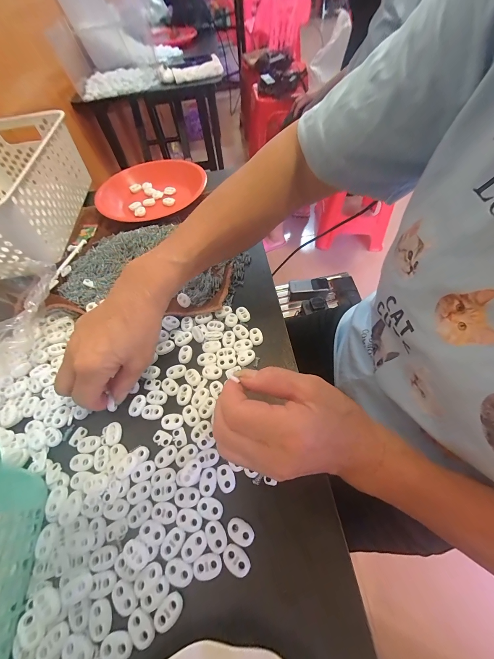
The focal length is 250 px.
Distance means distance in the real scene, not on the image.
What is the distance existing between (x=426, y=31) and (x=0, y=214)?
46.3 centimetres

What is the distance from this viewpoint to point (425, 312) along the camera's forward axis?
0.698ft

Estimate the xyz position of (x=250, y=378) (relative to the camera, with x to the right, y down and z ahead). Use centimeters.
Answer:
(0.2, 3.8, 19.6)

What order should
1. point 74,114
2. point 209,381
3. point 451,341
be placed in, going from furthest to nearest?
1. point 74,114
2. point 209,381
3. point 451,341

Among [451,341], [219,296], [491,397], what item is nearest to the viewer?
[491,397]

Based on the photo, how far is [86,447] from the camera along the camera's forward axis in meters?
0.252

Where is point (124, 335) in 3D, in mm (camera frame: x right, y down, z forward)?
(-109, 5, 222)

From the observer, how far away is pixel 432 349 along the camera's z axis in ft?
0.693

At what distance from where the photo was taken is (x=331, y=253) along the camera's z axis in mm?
1427

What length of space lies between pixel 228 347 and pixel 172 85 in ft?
3.401

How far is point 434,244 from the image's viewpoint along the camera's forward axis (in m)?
0.197

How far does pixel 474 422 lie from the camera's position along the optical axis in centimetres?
18.4

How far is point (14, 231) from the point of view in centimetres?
34.3

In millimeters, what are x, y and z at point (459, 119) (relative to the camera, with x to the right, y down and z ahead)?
(152, -150, 179)

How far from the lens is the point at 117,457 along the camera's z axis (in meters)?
0.242

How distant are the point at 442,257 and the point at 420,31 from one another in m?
0.155

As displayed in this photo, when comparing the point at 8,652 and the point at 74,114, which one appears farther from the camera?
the point at 74,114

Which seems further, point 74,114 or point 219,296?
point 74,114

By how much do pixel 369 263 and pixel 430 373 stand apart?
4.504 ft

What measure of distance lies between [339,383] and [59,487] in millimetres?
355

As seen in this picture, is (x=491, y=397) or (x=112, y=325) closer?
(x=491, y=397)

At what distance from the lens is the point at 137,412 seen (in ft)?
0.877
